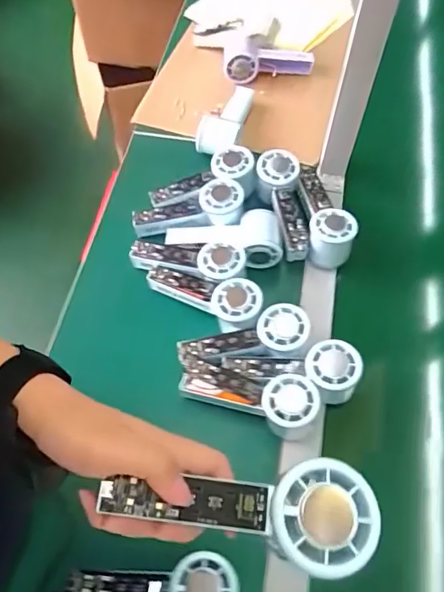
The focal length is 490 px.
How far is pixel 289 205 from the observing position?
2.138 ft

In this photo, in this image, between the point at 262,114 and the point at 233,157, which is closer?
the point at 233,157

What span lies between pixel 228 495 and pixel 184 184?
481 mm

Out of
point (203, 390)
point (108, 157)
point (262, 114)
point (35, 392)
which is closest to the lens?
point (35, 392)

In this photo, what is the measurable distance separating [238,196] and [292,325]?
0.19 m

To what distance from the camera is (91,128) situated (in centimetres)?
154.5

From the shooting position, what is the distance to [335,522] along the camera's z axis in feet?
0.86

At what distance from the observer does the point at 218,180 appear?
0.66 metres

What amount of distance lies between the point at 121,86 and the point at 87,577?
1195mm

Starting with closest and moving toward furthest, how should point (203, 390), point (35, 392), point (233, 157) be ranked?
1. point (35, 392)
2. point (203, 390)
3. point (233, 157)

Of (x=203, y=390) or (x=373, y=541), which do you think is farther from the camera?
(x=203, y=390)

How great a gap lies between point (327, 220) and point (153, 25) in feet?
2.70

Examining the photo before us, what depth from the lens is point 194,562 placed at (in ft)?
1.45

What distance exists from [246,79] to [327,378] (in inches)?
21.60

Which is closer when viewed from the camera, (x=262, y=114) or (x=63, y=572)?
(x=63, y=572)

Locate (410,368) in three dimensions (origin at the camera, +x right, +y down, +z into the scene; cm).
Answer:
(45.0, 17.2, 118.2)

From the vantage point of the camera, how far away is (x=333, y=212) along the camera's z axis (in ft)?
2.08

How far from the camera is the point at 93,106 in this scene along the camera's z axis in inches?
58.78

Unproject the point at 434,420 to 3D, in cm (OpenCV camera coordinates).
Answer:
(45.2, 26.4, 104.9)

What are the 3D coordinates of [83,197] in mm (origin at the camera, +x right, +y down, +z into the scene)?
(-506, -360, 1798)

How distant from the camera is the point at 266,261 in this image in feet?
2.07

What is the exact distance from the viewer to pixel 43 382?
300 millimetres

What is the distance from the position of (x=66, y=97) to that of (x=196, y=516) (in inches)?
69.28
